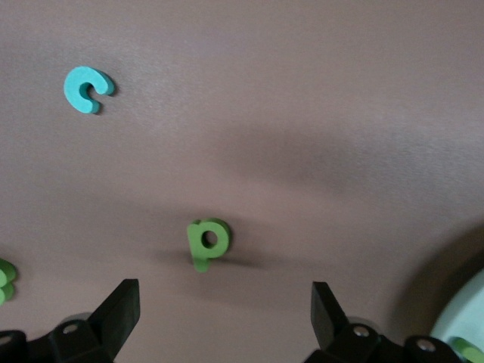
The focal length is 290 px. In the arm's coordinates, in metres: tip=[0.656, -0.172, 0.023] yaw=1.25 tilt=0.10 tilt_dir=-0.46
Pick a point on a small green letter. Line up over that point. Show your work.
Small green letter: at (204, 249)
Spot straight below the gripper: (229, 270)
Gap right in the picture ~ -0.014 m
Gap up in the picture ~ 0.019 m
Picture right, in the arm's axes = (cos(yaw), sin(yaw)) = (cos(1.25), sin(1.25)) = (0.315, 0.949)
Picture up, in the arm's axes = (-sin(yaw), cos(yaw)) = (-0.949, 0.315)
Move = gap right * picture right + gap up * picture up = -0.014 * (0.315, 0.949) + 0.019 * (-0.949, 0.315) = (-0.022, -0.007) m
Target = tip + move = (0.656, -0.172) + (-0.022, -0.007) = (0.634, -0.179) m
Distance to move = sqrt((-0.022)**2 + (-0.007)**2) = 0.023 m
Lined up before the move (within 0.02 m)? 0.023 >= 0.02, so no
